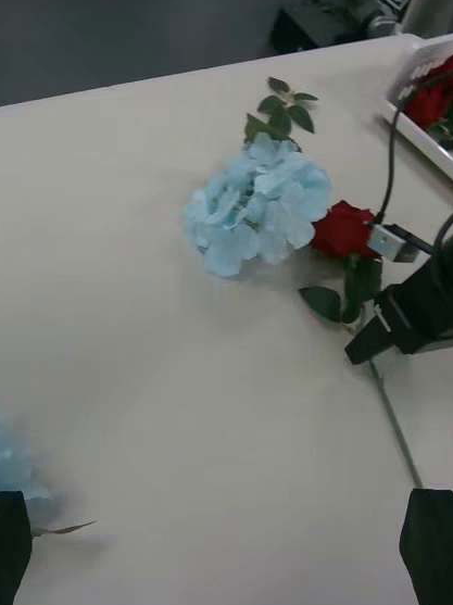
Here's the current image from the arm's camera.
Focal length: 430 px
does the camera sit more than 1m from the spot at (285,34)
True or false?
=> True
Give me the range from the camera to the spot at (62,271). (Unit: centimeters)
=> Roughly 40.3cm
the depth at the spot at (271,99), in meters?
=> Roughly 0.656m
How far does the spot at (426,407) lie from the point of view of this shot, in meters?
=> Roughly 0.462m
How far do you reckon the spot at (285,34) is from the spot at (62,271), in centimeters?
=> Roughly 238.4cm
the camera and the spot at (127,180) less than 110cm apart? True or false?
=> True
